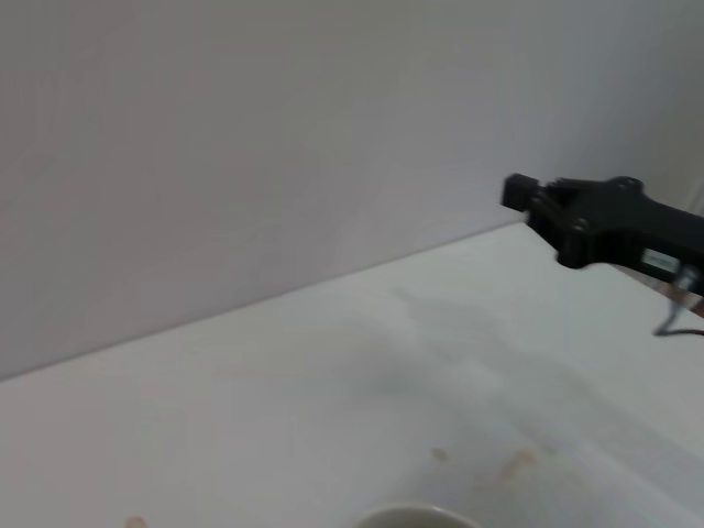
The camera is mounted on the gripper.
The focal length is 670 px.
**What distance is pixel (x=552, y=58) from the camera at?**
That's 70.2 centimeters.

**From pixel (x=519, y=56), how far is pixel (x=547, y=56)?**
Approximately 4.5 centimeters.

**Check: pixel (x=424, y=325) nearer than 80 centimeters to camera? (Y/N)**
Y.

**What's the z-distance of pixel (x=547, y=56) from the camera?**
69.6 centimeters, roughly.

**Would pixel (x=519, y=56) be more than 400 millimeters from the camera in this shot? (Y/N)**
Y.

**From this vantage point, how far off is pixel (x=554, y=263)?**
That's 77.8 centimeters.

